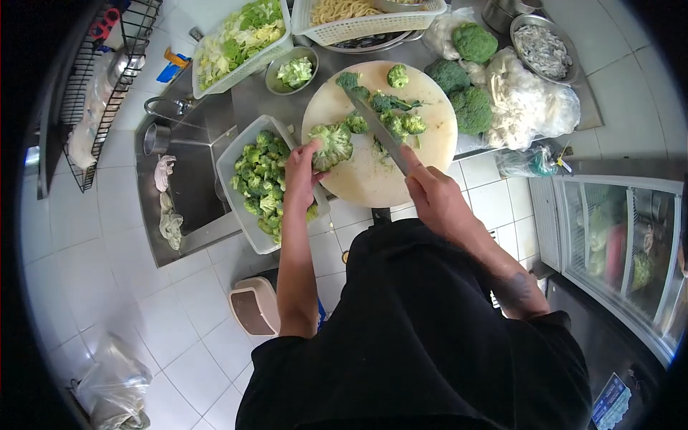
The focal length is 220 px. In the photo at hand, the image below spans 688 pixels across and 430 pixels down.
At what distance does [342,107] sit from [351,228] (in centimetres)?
99.0

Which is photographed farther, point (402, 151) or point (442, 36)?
point (442, 36)

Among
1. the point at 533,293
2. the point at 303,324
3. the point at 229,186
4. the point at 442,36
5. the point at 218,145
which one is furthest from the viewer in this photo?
the point at 218,145

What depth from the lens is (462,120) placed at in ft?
1.51

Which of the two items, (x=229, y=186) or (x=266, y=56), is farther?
(x=229, y=186)

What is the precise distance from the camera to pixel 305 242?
404 millimetres

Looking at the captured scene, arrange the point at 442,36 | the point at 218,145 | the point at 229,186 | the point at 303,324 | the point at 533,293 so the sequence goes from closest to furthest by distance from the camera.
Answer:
the point at 533,293 < the point at 303,324 < the point at 442,36 < the point at 229,186 < the point at 218,145

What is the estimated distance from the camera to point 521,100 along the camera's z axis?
15.08 inches

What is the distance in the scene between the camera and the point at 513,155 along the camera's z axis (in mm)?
786

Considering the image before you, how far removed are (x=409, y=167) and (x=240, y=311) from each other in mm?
1138

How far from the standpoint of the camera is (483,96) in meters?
0.41

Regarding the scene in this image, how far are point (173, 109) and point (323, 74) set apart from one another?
0.67 metres

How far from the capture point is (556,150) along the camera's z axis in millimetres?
578

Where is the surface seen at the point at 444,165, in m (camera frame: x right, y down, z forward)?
(0.182, -0.121, 0.451)

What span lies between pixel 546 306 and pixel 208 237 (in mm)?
1039

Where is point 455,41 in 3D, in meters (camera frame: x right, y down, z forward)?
(0.245, -0.466, 0.396)

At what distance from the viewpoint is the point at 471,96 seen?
41.6cm

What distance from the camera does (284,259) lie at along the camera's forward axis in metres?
0.38

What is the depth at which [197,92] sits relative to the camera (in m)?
0.43

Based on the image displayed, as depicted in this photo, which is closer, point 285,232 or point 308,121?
point 285,232

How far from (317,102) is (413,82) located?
0.772ft

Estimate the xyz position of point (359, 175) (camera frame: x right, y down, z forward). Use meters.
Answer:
(-0.004, -0.100, 0.489)

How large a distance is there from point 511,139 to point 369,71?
404 millimetres
